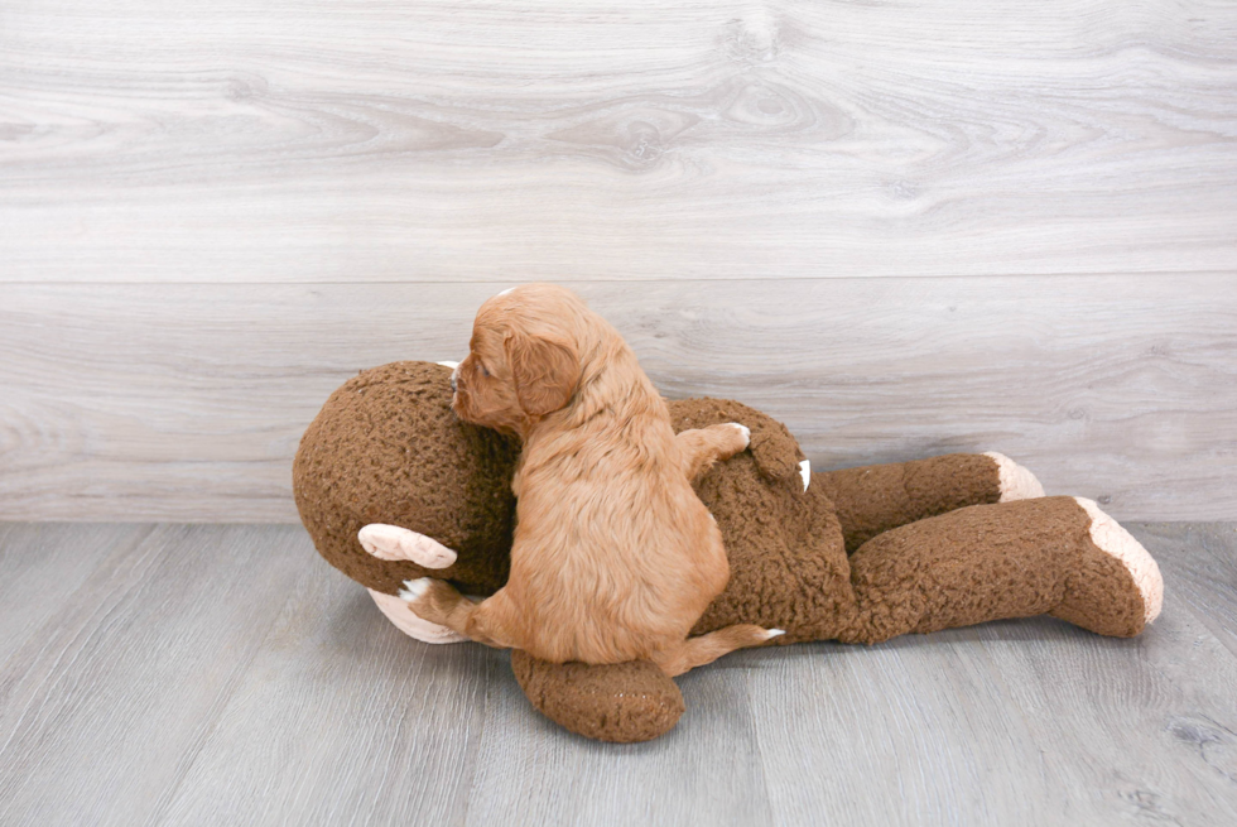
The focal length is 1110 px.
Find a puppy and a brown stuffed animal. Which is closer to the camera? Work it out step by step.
Puppy: pixel (591, 496), depth ≈ 67.3 cm
Brown stuffed animal: pixel (766, 520), depth ≈ 75.6 cm
Comparison: 67.3 < 75.6
Closer: puppy
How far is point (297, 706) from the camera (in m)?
0.736
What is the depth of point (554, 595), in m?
0.678
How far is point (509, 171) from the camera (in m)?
0.828
